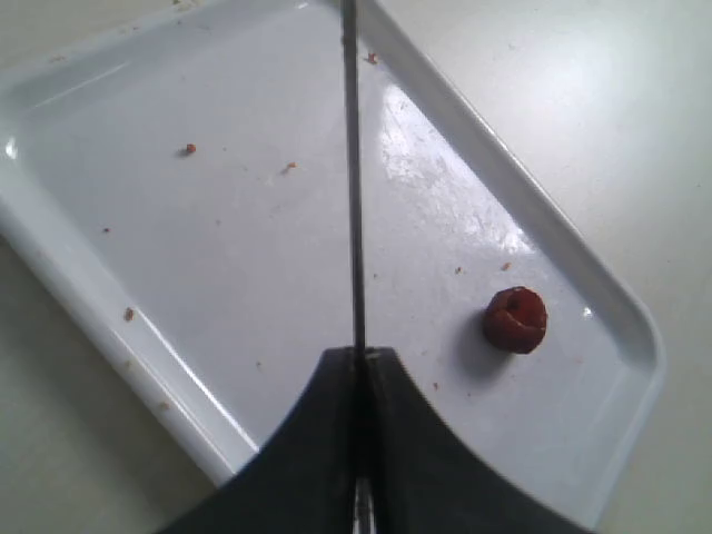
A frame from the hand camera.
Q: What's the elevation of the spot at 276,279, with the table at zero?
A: It's 0.0 inches up.
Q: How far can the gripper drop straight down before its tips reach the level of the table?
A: The drop is 3.1 inches.
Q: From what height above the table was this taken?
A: The camera is at 7.5 inches.
